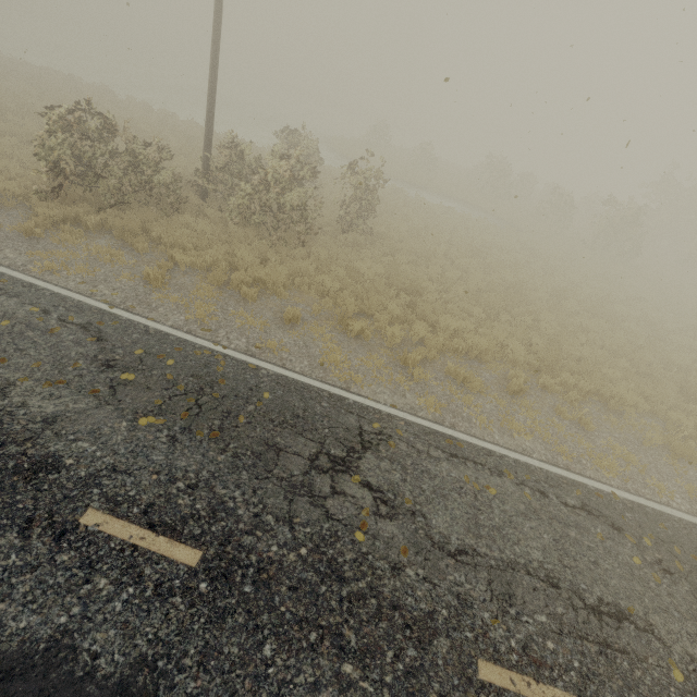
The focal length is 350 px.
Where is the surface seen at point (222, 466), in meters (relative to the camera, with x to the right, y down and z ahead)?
(-1.85, 1.74, 5.14)

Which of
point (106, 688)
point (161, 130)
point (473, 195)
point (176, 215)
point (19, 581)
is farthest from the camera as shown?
point (473, 195)

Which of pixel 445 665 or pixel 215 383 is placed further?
pixel 215 383

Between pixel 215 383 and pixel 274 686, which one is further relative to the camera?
pixel 215 383

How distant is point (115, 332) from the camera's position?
6.77 meters

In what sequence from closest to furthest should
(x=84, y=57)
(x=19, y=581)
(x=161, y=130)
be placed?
1. (x=19, y=581)
2. (x=161, y=130)
3. (x=84, y=57)

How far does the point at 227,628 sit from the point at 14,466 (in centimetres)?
338

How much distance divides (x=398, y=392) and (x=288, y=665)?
505 cm

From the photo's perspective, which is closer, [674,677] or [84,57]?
[674,677]

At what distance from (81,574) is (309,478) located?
2.83 meters

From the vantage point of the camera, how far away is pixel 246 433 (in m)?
5.69

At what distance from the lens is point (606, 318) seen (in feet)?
45.9

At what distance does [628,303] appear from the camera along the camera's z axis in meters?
15.6

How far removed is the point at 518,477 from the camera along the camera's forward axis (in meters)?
6.49

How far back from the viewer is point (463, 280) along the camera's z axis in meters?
13.8

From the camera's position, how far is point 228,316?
837 cm

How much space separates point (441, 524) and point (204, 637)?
338cm

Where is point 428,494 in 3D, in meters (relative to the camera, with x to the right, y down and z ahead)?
(1.30, 2.38, 5.66)

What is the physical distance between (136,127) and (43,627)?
22.9 metres

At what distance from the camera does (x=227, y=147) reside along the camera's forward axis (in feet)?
37.5

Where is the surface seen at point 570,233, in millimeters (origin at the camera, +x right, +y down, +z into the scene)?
(16157, -8376, 25406)
